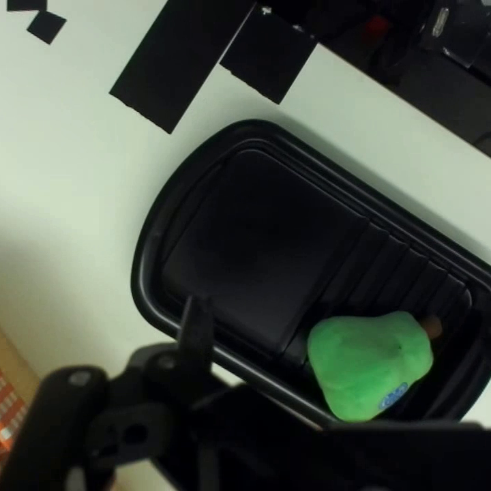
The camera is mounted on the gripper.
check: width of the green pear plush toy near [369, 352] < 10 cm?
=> yep
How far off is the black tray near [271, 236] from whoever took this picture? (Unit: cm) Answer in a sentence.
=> Its depth is about 36.0 cm.
